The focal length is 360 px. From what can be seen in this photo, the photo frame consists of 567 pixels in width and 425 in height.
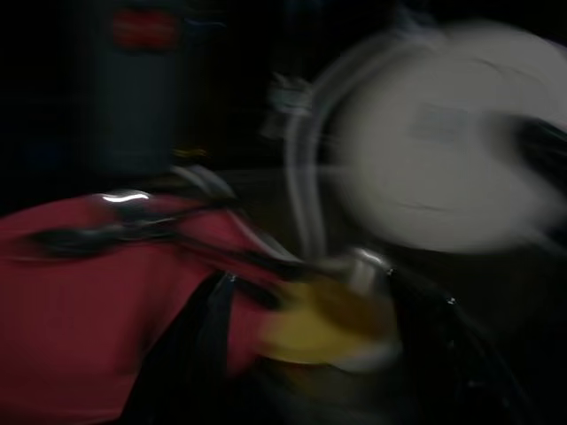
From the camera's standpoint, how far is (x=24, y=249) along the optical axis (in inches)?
9.86

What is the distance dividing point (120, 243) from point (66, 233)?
0.04 m

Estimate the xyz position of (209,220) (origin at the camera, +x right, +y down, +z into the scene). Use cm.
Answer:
(-6.5, 0.5, 31.5)

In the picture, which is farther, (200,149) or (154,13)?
(200,149)

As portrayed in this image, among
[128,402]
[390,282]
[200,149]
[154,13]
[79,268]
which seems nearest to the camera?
[128,402]

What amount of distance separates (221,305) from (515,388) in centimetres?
6.4

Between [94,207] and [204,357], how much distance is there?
24.8cm

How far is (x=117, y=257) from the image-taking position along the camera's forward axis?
252mm

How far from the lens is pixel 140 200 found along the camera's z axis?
1.023ft

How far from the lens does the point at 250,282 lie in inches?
10.58

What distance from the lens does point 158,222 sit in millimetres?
292

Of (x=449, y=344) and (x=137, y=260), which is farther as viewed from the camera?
(x=137, y=260)

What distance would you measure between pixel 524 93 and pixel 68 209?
32.8cm

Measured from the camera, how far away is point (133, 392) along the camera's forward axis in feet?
0.22

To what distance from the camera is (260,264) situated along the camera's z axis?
0.28m

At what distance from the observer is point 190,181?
42.8 cm

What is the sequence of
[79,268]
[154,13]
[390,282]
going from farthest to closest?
[154,13], [79,268], [390,282]

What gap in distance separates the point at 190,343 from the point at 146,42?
0.35 metres

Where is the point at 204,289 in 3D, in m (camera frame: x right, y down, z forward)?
(-0.020, 0.019, 0.091)

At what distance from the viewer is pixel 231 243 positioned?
0.966 feet

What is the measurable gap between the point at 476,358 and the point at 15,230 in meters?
0.30

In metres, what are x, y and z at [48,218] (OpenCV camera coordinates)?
(-0.173, 0.003, 0.263)
